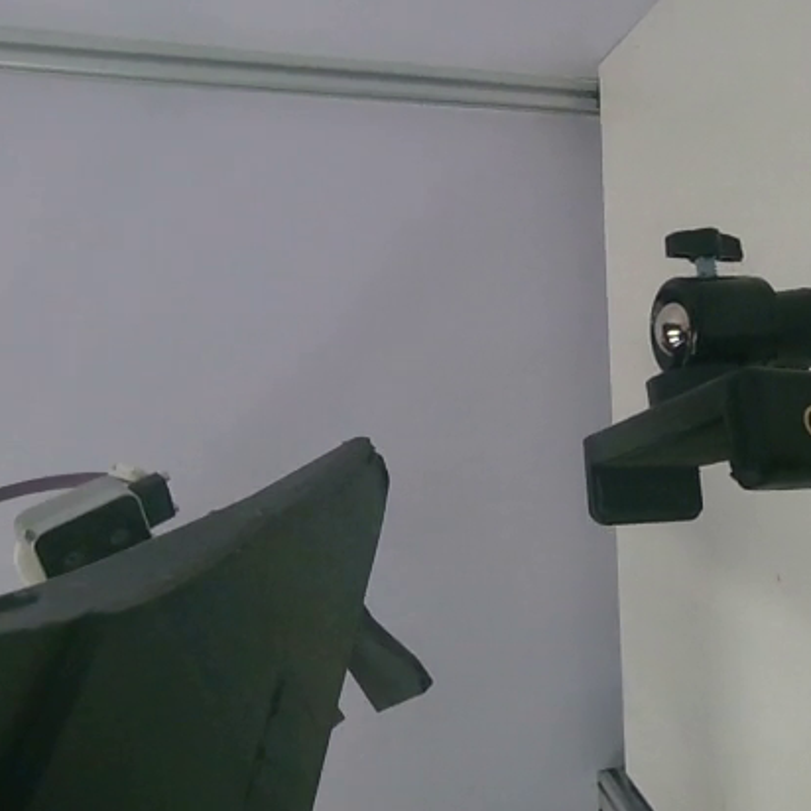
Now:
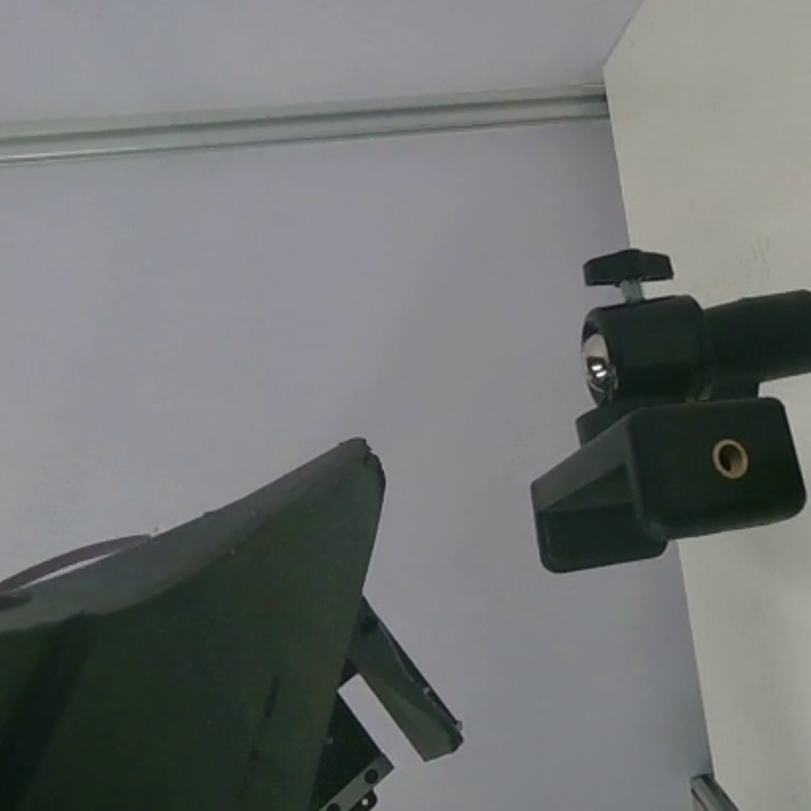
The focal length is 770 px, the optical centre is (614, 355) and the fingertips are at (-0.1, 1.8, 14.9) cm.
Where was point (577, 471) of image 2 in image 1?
[652, 426]
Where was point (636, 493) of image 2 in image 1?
[731, 444]
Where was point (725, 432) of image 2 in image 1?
out of view
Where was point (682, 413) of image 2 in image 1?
[779, 376]
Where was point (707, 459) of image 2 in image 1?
[799, 420]
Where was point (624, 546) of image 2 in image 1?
[668, 505]
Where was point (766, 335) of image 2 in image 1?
out of view
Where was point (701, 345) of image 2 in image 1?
[773, 323]
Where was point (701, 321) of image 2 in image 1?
[774, 302]
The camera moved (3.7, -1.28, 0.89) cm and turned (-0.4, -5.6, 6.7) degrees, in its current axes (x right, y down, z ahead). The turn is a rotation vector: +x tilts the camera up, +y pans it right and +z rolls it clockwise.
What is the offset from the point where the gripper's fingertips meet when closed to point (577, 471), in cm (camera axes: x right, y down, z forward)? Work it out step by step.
Same point in image 1: (652, 426)
Lens distortion: small
Without the rotation = (652, 426) rotated by (0.4, 5.6, -6.7) degrees = (736, 412)
Parallax in x = 736 - 577 = 159 px
Pixels from centre = 736 - 614 = 122 px
Depth = (focal length × move right - pixels from centre × move ahead) / parallax = (770 × 3.7 - 122 × 0.89) / 159 = (2849 - 108.58) / 159 = 2740.42 / 159 = 17.2 cm
Right of the camera = (x - centre x) × depth / focal length = (577 - 614) × 17.2 / 770 = -0.8 cm
Down from the camera = (y - centre y) × depth / focal length = (471 - 355) × 17.2 / 770 = 2.6 cm
From the fingertips = (right, down, depth) - fingertips = (-0.8, 2.6, 17.2) - (-0.1, 1.8, 14.9) = (-0.7, 0.8, 2.3) cm
If I closed now, would that point be between the fingertips? no
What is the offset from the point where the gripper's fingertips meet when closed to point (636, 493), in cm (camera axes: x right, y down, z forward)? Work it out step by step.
Same point in image 1: (731, 444)
Lens distortion: small
Without the rotation = (731, 444) rotated by (0.4, 5.6, -6.7) degrees = (819, 421)
Parallax in x = 819 - 636 = 183 px
Pixels from centre = 819 - 614 = 205 px
Depth = (focal length × move right - pixels from centre × move ahead) / parallax = (770 × 3.7 - 205 × 0.89) / 183 = (2849 - 182.45) / 183 = 2666.55 / 183 = 14.6 cm
Right of the camera = (x - centre x) × depth / focal length = (636 - 614) × 14.6 / 770 = 0.4 cm
Down from the camera = (y - centre y) × depth / focal length = (493 - 355) × 14.6 / 770 = 2.6 cm
From the fingertips = (right, down, depth) - fingertips = (0.4, 2.6, 14.6) - (-0.1, 1.8, 14.9) = (0.5, 0.8, -0.3) cm
If I closed now, would that point be between the fingertips? yes
